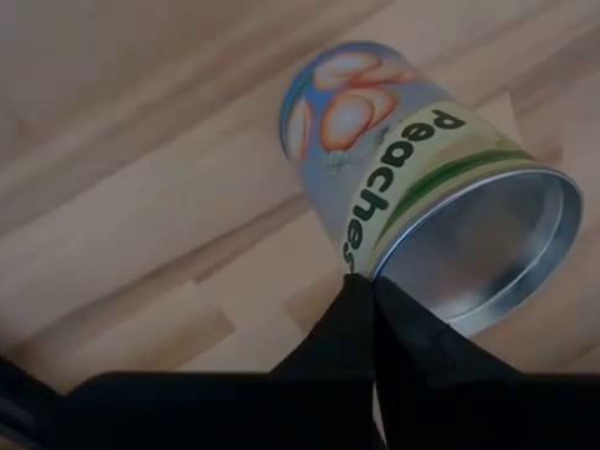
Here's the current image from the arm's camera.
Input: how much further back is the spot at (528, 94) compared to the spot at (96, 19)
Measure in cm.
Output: Around 5.4 cm
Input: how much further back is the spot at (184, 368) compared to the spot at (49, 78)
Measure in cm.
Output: Around 8.0 cm
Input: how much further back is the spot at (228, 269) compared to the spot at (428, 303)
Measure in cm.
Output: Around 9.8 cm
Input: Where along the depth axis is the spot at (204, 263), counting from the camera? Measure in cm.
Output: Around 22.8 cm
